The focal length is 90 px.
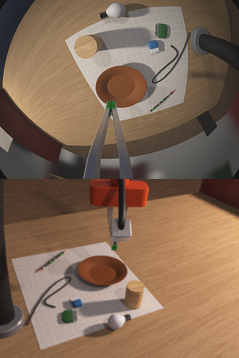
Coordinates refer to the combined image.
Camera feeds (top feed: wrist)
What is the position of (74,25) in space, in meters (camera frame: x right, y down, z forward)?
(-0.111, -0.160, 0.162)

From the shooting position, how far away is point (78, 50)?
0.146m

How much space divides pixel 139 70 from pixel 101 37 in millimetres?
133

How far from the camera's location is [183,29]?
0.161m

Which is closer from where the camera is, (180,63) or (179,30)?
(179,30)

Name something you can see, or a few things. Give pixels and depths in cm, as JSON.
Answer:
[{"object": "plug", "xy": [153, 46], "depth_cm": 18.8}, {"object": "plate", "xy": [121, 86], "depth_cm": 26.6}, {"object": "bulb", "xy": [114, 11], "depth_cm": 12.6}, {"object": "pen", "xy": [161, 101], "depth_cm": 30.6}, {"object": "cylinder", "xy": [88, 46], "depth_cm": 14.2}]

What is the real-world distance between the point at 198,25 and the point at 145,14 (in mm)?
178

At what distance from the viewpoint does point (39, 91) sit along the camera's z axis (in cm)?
27.9

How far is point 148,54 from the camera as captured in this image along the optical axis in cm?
21.3

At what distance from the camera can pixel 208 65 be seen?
0.215 meters

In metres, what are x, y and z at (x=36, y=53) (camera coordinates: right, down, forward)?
(-0.275, -0.120, 0.188)

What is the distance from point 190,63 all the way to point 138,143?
264.8 centimetres

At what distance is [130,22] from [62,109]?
1.358ft

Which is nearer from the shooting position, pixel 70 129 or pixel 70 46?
pixel 70 46

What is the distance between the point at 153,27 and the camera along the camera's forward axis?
16.9cm

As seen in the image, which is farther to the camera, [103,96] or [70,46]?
[103,96]

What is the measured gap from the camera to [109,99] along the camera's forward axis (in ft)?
0.935

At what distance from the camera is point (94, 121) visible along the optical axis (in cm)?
38.1
